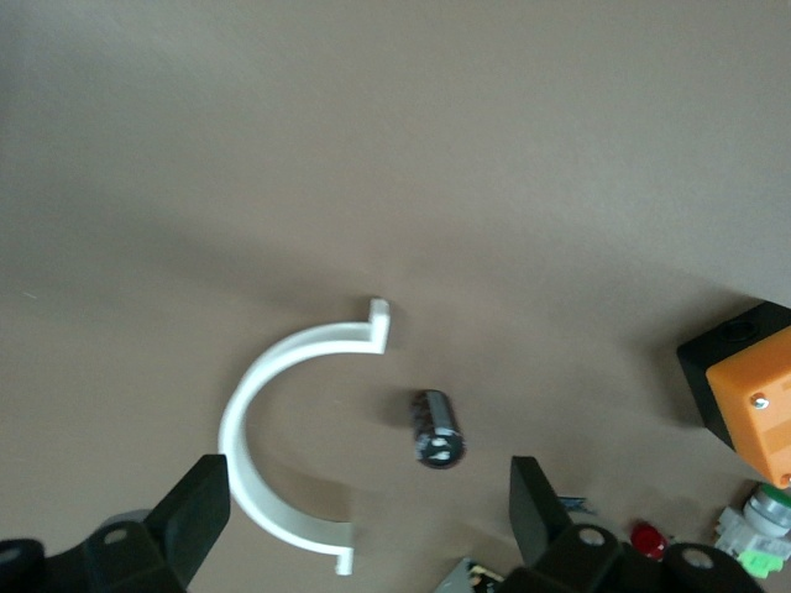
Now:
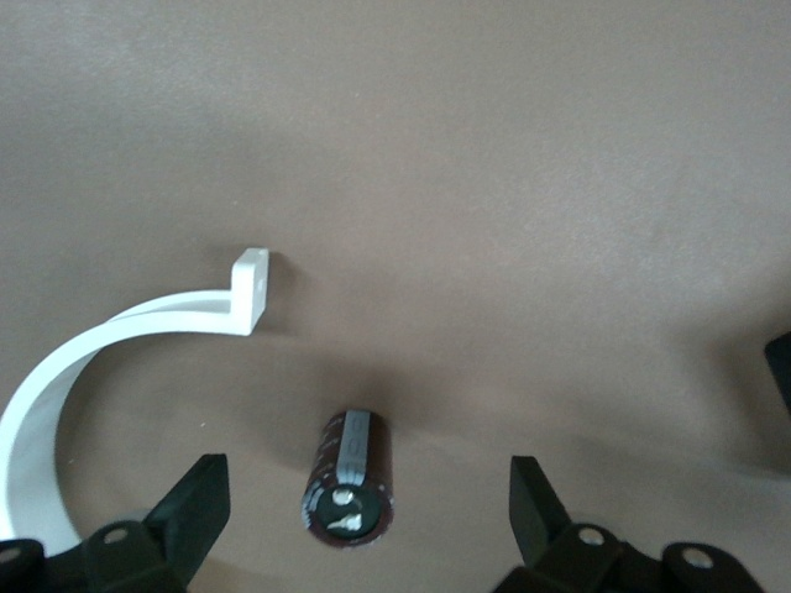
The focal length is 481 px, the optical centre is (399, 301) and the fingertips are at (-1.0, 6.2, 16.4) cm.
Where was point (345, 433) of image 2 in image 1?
[432, 406]
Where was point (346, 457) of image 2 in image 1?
[438, 420]
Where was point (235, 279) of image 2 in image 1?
[374, 322]
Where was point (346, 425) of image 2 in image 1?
[430, 401]
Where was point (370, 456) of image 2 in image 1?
[450, 419]
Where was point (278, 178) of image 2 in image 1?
[391, 256]
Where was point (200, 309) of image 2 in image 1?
[349, 338]
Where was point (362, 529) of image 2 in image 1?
[450, 458]
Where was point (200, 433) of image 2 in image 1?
[339, 410]
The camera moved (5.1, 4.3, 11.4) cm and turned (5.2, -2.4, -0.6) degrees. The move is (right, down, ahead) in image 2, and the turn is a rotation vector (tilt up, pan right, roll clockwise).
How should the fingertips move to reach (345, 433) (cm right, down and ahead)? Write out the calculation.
In image 1: (432, 406)
Lens distortion: small
With the camera's turn undone = (432, 406) rotated by (-5.2, 2.4, 0.6) degrees = (452, 454)
Parallax in x = 452 - 345 = 107 px
Pixels from centre = 452 - 399 = 53 px
Depth = (focal length * move right - pixels from centre * move ahead) / parallax = (481 * 5.1 - 53 * 11.4) / 107 = (2453.1 - 604.2) / 107 = 1848.9 / 107 = 17.3 cm
Right of the camera = (x - centre x) * depth / focal length = (345 - 399) * 17.3 / 481 = -1.9 cm
Down from the camera = (y - centre y) * depth / focal length = (433 - 301) * 17.3 / 481 = 4.7 cm
Offset = (right, down, depth) - fingertips = (-1.9, 4.7, 17.3) - (-1.0, 6.2, 16.4) = (-0.9, -1.5, 0.9) cm
If I closed now, would that point be between the fingertips? maybe
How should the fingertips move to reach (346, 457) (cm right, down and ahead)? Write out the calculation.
In image 1: (438, 420)
Lens distortion: small
With the camera's turn undone = (438, 420) rotated by (-5.2, 2.4, 0.6) degrees = (458, 469)
Parallax in x = 458 - 346 = 112 px
Pixels from centre = 458 - 399 = 59 px
Depth = (focal length * move right - pixels from centre * move ahead) / parallax = (481 * 5.1 - 59 * 11.4) / 112 = (2453.1 - 672.6) / 112 = 1780.5 / 112 = 15.9 cm
Right of the camera = (x - centre x) * depth / focal length = (346 - 399) * 15.9 / 481 = -1.8 cm
Down from the camera = (y - centre y) * depth / focal length = (457 - 301) * 15.9 / 481 = 5.2 cm
Offset = (right, down, depth) - fingertips = (-1.8, 5.2, 15.9) - (-1.0, 6.2, 16.4) = (-0.8, -1.0, -0.5) cm
If I closed now, would that point be between the fingertips? maybe
